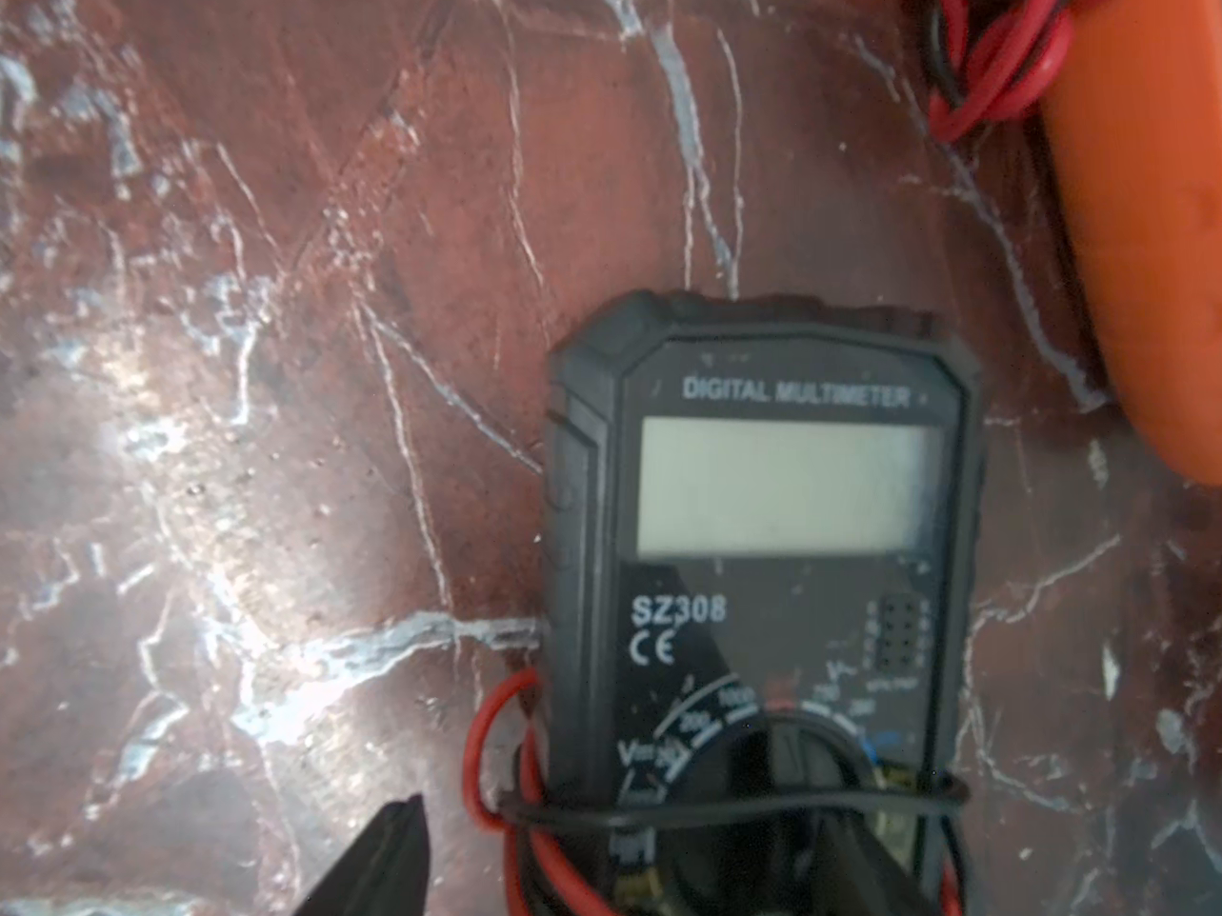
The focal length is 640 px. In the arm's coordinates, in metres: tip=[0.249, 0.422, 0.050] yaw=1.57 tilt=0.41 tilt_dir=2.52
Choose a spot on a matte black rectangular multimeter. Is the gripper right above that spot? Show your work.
Matte black rectangular multimeter: pixel (760, 499)
Spot straight below the gripper: (615, 835)
Error right in the image ≈ 0.019 m
Error up in the image ≈ 0.047 m
Image right, in the arm's axes = (cos(yaw), sin(yaw)) = (cos(1.57), sin(1.57)) = (0.001, 1.000)
Image up, in the arm's axes = (-sin(yaw), cos(yaw)) = (-1.000, 0.001)
Move = error right × image right + error up × image up = 0.019 × (0.001, 1.000) + 0.047 × (-1.000, 0.001) = (-0.047, 0.019) m
New position = tip + move = (0.249, 0.422) + (-0.047, 0.019) = (0.202, 0.441) m
Length of the move = √((-0.047)² + 0.019²) = 0.051 m
Lined up (within 0.02 m)? 0.051 ≥ 0.02, so no
